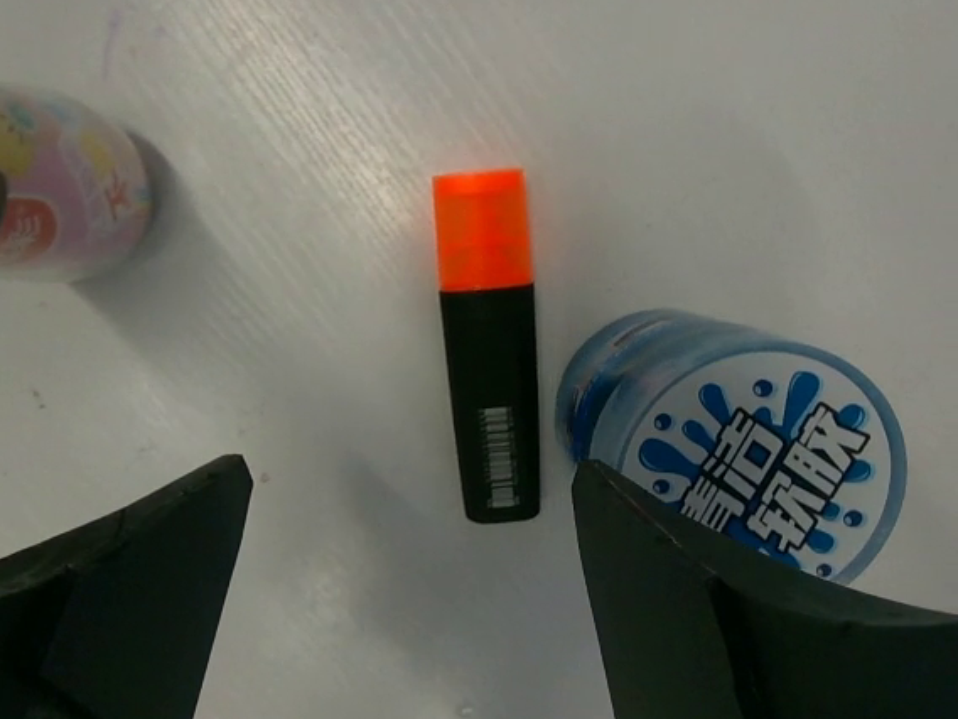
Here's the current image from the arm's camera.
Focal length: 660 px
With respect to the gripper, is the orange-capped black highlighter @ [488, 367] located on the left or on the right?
Easy: right.
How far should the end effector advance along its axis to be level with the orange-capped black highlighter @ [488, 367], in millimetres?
Still 46mm.
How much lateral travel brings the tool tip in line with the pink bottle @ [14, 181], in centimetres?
8.1cm left, roughly.
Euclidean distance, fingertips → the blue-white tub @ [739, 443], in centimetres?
That's about 7.2cm.
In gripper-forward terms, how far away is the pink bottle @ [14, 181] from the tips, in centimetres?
It's 3.7cm.
